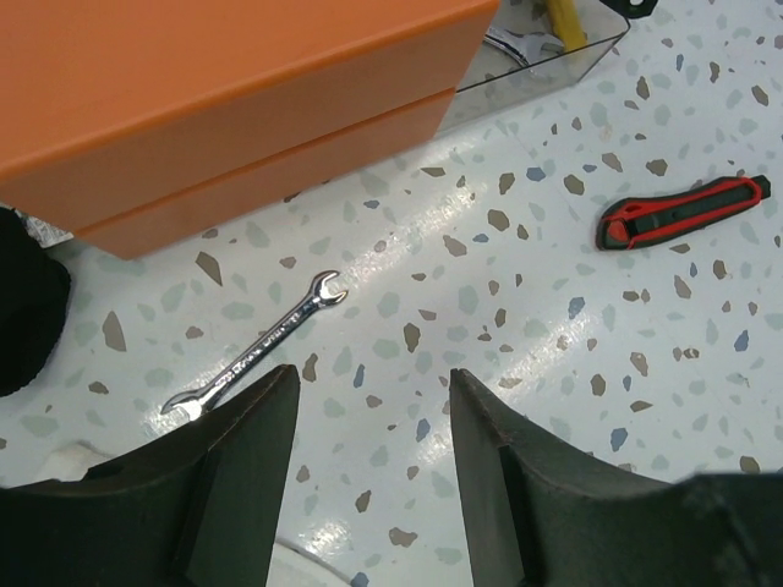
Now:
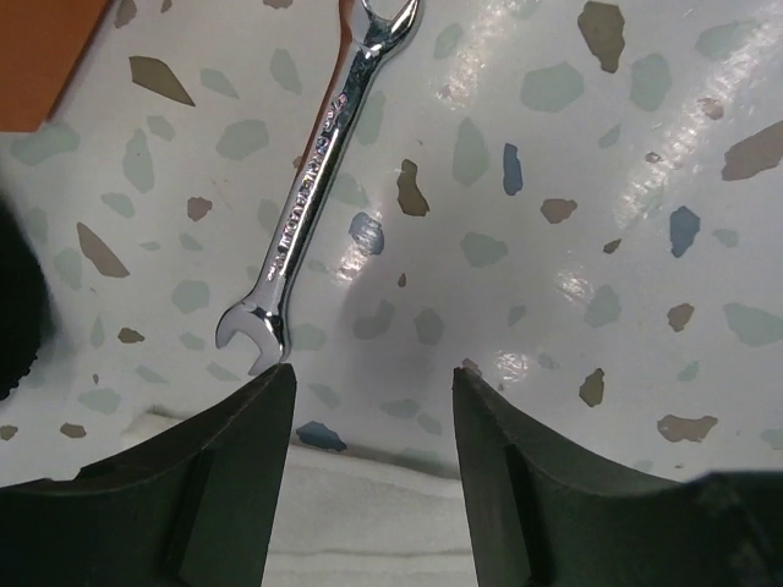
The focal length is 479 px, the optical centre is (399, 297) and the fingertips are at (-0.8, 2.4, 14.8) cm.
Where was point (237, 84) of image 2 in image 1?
[249, 287]
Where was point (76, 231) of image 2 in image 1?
[106, 315]
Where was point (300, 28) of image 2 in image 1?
[291, 278]
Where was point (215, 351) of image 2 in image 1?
[156, 415]
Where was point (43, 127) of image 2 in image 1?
[130, 259]
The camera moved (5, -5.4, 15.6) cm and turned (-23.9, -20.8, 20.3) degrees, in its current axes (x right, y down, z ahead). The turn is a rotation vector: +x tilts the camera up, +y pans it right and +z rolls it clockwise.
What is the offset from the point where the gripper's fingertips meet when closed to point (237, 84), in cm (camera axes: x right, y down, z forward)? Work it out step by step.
Same point in image 1: (249, 287)
Lens distortion: small
With the camera's turn undone = (249, 287) rotated by (23.9, 20.8, -20.3) degrees = (391, 106)
Shift in x = 391 - 237 = 154 px
Pixels from centre = 391 - 399 = -8 px
Depth = (focal length · move right - pixels from centre · move ahead) / shift = (479 · 5 - (-8) · 15.6) / 154 = (2395 - (-124.8)) / 154 = 2519.8 / 154 = 16.4 cm
Right of the camera = (x - centre x) · depth / focal length = (237 - 399) · 16.4 / 479 = -5.5 cm
Down from the camera = (y - centre y) · depth / focal length = (84 - 297) · 16.4 / 479 = -7.3 cm
Offset = (right, down, depth) - fingertips = (-5.5, -7.3, 16.4) - (-0.8, 2.4, 14.8) = (-4.7, -9.7, 1.6) cm
Would closing now pinch that exact spot? no
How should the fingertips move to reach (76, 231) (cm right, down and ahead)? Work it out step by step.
Same point in image 1: (106, 315)
Lens distortion: small
With the camera's turn undone = (106, 315) rotated by (23.9, 20.8, -20.3) degrees = (290, 185)
Shift in x = 290 - 76 = 214 px
Pixels from centre = 290 - 399 = -109 px
Depth = (focal length · move right - pixels from centre · move ahead) / shift = (479 · 5 - (-109) · 15.6) / 214 = (2395 - (-1700.4)) / 214 = 4095.4 / 214 = 19.1 cm
Right of the camera ≈ -13.0 cm
Down from the camera ≈ -2.7 cm
Offset = (right, down, depth) - fingertips = (-13.0, -2.7, 19.1) - (-0.8, 2.4, 14.8) = (-12.2, -5.1, 4.3) cm
Would closing now pinch that exact spot? no
